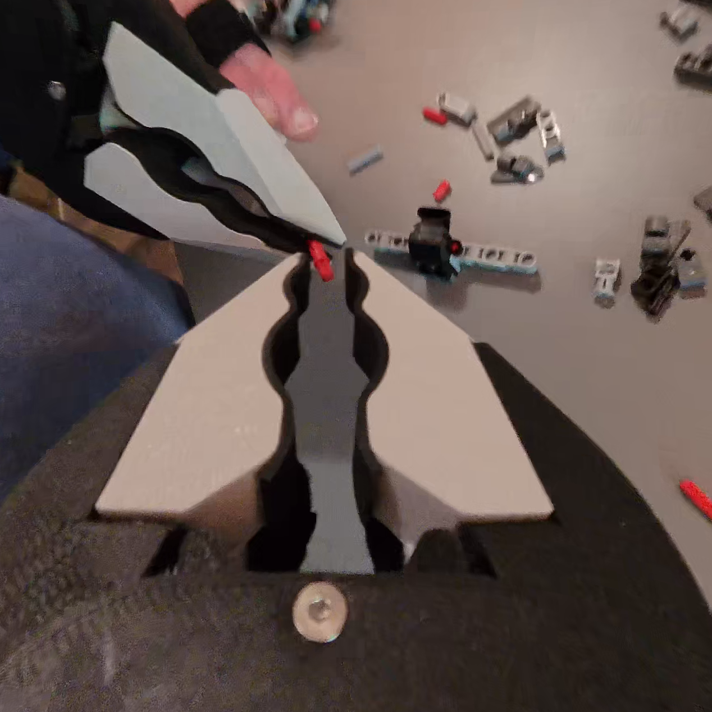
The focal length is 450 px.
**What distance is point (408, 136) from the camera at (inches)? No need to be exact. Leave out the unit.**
10

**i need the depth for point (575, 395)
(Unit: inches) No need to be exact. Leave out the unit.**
8

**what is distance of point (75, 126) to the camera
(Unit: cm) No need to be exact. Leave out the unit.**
15

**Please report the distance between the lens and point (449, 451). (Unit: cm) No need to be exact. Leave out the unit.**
8

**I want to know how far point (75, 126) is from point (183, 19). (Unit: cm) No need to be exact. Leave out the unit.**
6

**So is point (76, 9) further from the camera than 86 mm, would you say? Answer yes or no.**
yes

